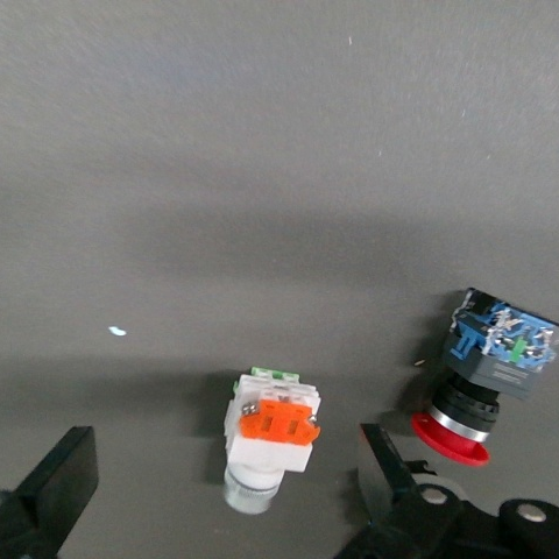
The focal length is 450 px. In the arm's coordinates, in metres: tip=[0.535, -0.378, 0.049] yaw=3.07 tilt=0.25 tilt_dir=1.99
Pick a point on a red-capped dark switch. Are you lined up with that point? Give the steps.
Red-capped dark switch: pixel (487, 373)
Where the gripper would land: (221, 379)
Error right in the picture ~ 0.116 m
Error up in the picture ~ 0.010 m
Picture right, in the arm's axes = (cos(yaw), sin(yaw)) = (cos(3.07), sin(3.07)) = (-0.997, 0.072)
Picture up, in the arm's axes = (-sin(yaw), cos(yaw)) = (-0.072, -0.997)
Move = error right * picture right + error up * picture up = 0.116 * (-0.997, 0.072) + 0.010 * (-0.072, -0.997) = (-0.116, -0.002) m
Target = tip + move = (0.535, -0.378) + (-0.116, -0.002) = (0.419, -0.380) m
Distance to move = sqrt((-0.116)**2 + (-0.002)**2) = 0.116 m
Lined up (within 0.02 m)? 0.116 >= 0.02, so no
